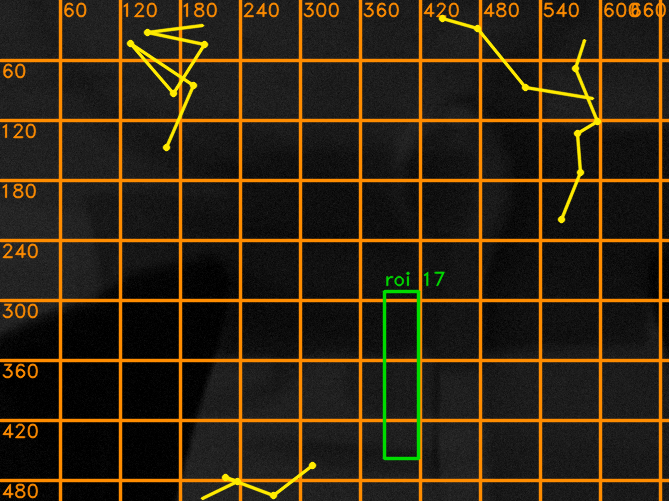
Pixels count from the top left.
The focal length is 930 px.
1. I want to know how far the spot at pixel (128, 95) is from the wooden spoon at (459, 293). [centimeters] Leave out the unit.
8.1
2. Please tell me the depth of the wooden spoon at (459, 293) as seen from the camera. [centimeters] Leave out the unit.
20.5
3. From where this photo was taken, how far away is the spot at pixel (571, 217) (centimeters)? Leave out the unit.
19.7
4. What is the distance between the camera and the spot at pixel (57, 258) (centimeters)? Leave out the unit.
21.4
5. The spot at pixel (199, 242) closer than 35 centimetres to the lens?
Yes
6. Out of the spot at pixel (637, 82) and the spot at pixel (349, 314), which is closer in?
spot at pixel (637, 82)
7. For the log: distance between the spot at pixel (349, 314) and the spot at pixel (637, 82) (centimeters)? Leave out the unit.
8.2
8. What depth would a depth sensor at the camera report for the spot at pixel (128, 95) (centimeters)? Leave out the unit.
19.3
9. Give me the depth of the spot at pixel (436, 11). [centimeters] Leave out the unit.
17.8
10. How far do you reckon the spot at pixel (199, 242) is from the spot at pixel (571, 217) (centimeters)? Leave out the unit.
8.1
